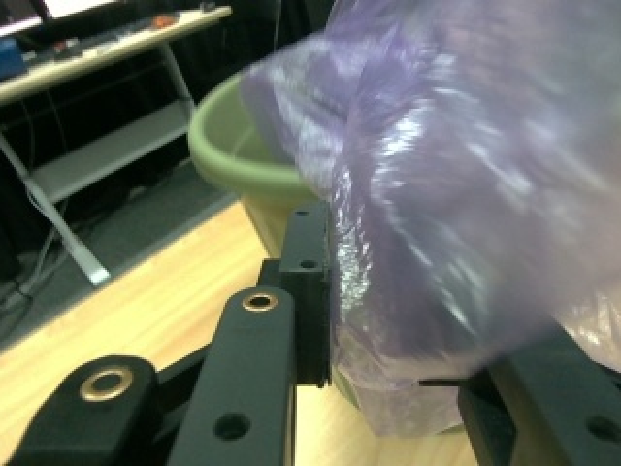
<question>Find the bag. Give the pixel, then the depth in centimeters.</question>
<answer>(497, 175), 7.7 centimeters</answer>
<question>Is the separation between pixel (175, 107) and the camera under 500 centimeters? Reply YES or NO.</question>
<answer>YES</answer>
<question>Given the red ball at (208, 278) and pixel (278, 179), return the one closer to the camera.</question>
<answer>I'd need a view that shows the red ball, and this one doesn't.</answer>
<question>Straight-line distance, pixel (439, 222) to pixel (476, 235) in centimeters?</question>
<answer>0.7 centimeters</answer>
